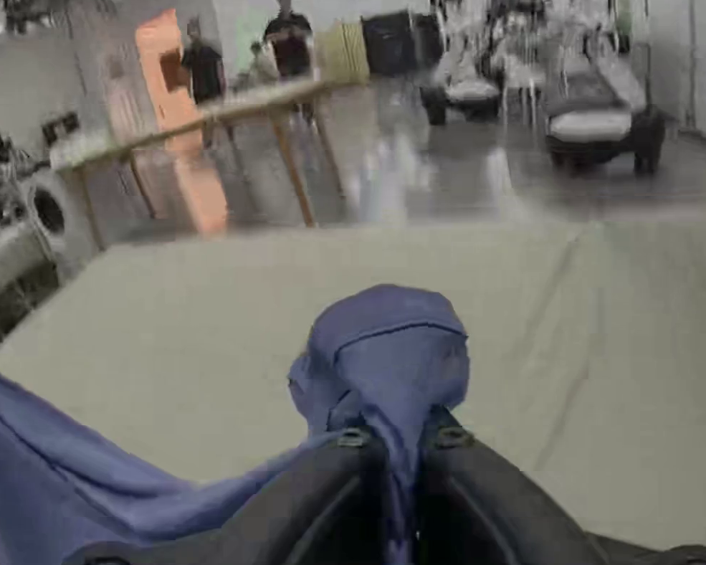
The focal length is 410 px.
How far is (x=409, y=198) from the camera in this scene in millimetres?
2295

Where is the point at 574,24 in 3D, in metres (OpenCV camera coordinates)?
(1.079, -1.281, 1.535)

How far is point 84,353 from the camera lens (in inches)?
32.24

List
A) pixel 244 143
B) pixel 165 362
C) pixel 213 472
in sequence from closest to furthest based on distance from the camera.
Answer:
pixel 213 472 < pixel 165 362 < pixel 244 143

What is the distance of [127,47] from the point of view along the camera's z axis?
625.4 cm

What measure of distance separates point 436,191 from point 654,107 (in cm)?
231.9

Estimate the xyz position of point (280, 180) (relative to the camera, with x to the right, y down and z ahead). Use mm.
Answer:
(-610, -831, 3266)

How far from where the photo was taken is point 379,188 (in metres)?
2.556

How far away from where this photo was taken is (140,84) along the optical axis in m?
6.648

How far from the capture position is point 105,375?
0.731m

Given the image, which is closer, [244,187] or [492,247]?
[492,247]

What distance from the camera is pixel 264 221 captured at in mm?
2512

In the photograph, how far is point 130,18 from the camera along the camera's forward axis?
5883 millimetres

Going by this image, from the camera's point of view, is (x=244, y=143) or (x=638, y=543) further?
(x=244, y=143)

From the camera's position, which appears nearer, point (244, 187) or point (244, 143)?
point (244, 187)

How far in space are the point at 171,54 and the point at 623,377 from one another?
8.047 metres

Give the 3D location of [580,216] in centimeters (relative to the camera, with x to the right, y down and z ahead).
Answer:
(105.0, -29.5, 166.8)

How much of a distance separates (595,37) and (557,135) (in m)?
0.600

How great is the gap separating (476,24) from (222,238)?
9.781ft

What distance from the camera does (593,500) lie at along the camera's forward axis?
345 millimetres

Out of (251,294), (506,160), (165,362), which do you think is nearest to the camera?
(165,362)

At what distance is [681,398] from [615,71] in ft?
6.849

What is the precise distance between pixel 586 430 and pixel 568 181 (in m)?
1.973
